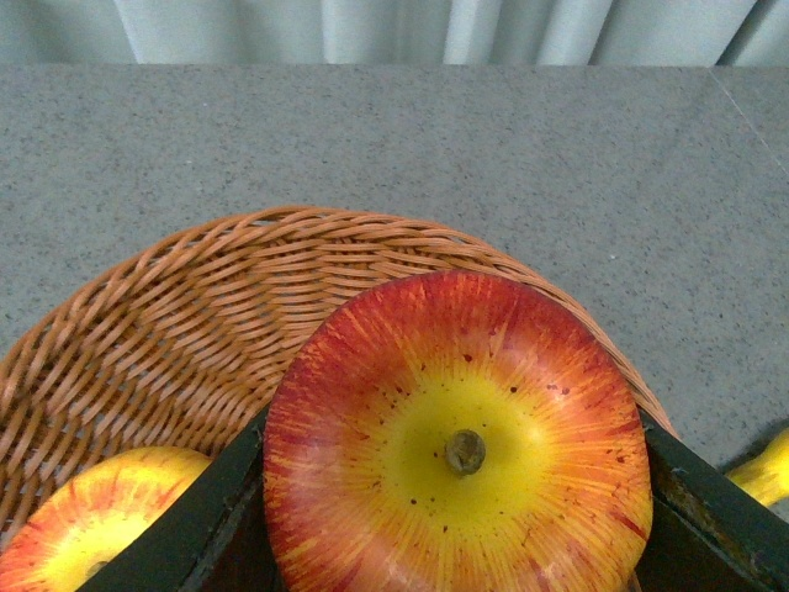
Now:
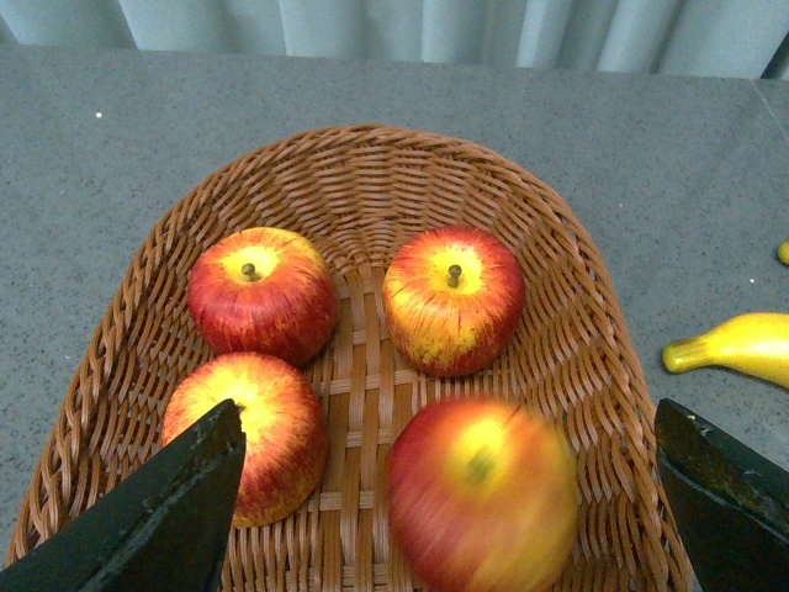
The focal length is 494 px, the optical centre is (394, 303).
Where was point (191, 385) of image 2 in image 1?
out of view
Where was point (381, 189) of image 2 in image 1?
[310, 298]
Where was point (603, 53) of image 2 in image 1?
[546, 43]
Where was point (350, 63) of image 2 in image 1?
[230, 70]
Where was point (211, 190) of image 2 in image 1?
[25, 370]
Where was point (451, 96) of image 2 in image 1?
[374, 113]
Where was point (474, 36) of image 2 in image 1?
[390, 26]
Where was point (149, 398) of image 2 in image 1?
out of view
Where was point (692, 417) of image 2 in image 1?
on the gripper
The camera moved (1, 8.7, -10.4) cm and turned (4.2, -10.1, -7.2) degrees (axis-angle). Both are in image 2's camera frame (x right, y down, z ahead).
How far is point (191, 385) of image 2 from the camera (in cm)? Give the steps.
Same point in image 1: out of view, so can't triangulate
Estimated depth: about 19.9 cm
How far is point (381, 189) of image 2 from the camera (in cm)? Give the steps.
Same point in image 1: (310, 298)
Lens distortion: small
Without the rotation = (310, 298) rotated by (-4.2, 10.1, 7.2) degrees = (397, 329)
Shift in y = 329 - 189 = 140 px
Pixels from centre = 329 - 303 = 26 px
Depth = (focal length * move down - pixels from centre * move ahead) / shift = (494 * 8.7 - 26 * (-10.4)) / 140 = (4297.8 - (-270.4)) / 140 = 4568.2 / 140 = 32.6 cm
